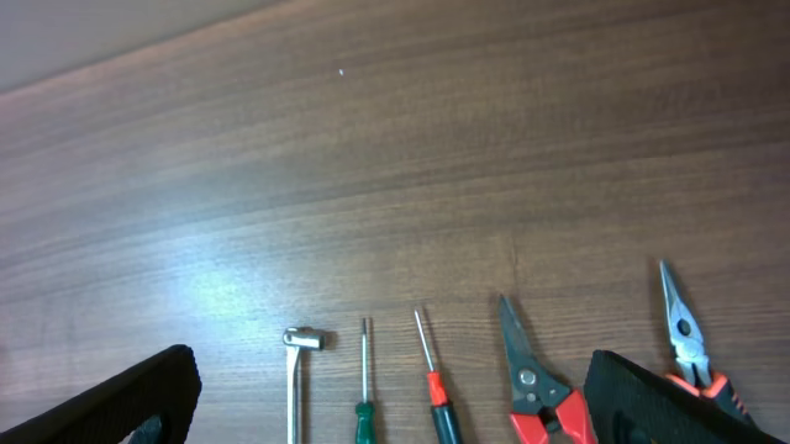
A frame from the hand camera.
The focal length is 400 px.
The green-handled screwdriver at (368,407) lies to the gripper's left.
The TCP must translate sideways to align with the small metal-headed hammer, by 3 inches to the left.
To line the gripper up with the pliers at (549,406), it needs to move 4 inches to the right.
